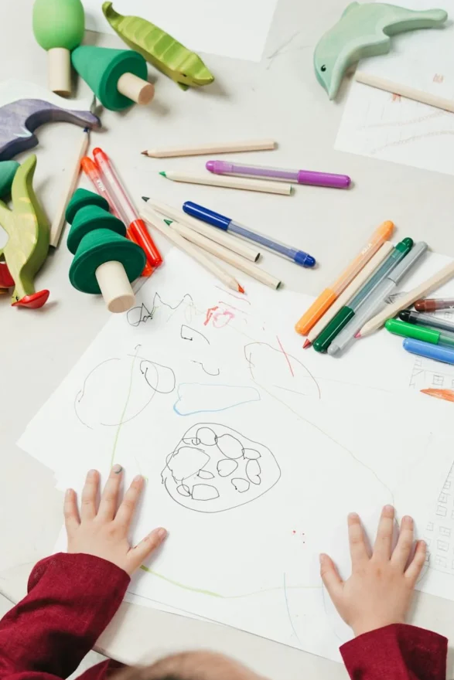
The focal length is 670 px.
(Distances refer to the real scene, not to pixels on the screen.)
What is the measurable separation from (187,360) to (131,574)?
210 millimetres

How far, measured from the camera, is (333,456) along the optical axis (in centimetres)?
60

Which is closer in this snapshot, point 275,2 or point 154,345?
point 154,345

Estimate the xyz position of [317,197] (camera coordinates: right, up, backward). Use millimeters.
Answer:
(102, 160, -750)

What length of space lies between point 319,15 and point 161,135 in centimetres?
26

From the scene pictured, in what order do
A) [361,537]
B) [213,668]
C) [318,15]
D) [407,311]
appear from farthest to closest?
[318,15], [407,311], [361,537], [213,668]

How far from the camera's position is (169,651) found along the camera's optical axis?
0.54m

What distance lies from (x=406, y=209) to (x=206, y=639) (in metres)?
0.48

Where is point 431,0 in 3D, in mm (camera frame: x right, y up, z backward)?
(256, 424, -833)

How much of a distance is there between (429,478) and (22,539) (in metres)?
0.37

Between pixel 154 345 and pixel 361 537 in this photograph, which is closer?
pixel 361 537

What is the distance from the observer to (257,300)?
2.29 ft

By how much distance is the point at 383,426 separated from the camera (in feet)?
2.02

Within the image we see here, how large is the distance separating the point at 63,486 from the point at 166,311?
0.20 meters

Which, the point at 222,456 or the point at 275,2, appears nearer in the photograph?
the point at 222,456

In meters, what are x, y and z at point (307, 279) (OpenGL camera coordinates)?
(0.09, 0.06, -0.71)

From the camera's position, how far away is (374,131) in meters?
0.77

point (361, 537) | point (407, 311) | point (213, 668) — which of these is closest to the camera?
point (213, 668)

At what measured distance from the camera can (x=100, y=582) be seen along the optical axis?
0.56 metres

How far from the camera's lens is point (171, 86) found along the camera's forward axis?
828 millimetres

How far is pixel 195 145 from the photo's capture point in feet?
2.55

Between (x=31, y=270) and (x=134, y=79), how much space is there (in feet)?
0.85

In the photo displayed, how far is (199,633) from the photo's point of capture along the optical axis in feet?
1.77
